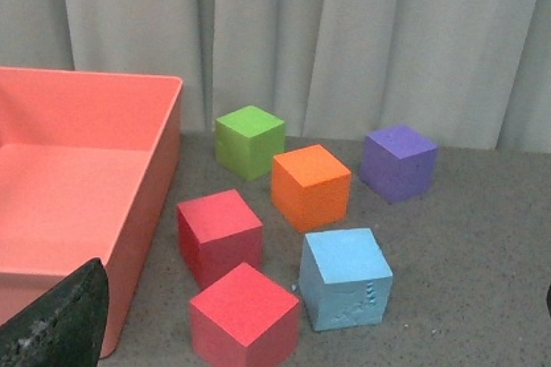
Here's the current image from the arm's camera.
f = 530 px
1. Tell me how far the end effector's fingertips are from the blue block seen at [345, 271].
about 12.9 in
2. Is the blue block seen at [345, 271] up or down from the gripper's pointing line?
down
